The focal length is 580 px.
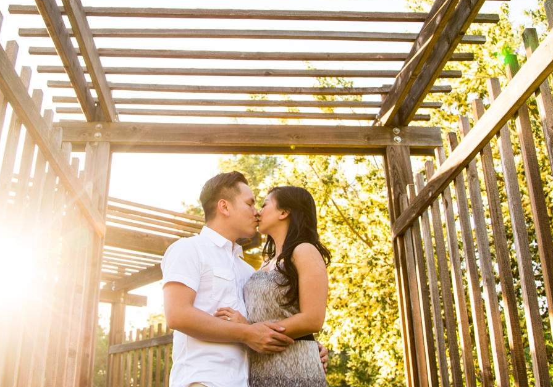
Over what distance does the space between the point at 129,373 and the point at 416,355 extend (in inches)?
201

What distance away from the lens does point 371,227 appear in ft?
28.9

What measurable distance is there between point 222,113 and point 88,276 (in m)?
1.54

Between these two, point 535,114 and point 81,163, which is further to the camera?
point 535,114

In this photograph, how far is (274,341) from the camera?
2.07 meters

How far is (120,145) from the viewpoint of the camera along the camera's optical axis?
438 centimetres

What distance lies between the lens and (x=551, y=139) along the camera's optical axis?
7.02 feet

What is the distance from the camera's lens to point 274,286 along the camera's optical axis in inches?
89.8

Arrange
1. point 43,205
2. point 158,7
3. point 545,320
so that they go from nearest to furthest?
point 43,205 < point 158,7 < point 545,320

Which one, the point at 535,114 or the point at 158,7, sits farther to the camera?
the point at 535,114

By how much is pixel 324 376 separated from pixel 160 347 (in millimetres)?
5501

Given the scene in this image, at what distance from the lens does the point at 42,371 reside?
2826mm

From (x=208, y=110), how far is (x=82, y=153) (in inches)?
40.2

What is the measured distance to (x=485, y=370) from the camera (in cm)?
293

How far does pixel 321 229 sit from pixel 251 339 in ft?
24.8

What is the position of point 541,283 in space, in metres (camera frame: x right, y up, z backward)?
(3.49, -1.19, -7.86)

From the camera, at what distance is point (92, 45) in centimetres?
359

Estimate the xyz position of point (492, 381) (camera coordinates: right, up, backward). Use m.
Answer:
(1.06, -0.92, -2.91)

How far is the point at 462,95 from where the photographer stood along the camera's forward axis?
8541 millimetres

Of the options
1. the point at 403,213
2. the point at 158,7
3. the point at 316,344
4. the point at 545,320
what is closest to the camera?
the point at 316,344

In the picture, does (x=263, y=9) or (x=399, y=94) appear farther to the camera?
(x=399, y=94)

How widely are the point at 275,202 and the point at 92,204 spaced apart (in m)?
1.67

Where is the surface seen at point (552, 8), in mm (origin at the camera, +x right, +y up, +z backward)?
(990, 666, -2136)
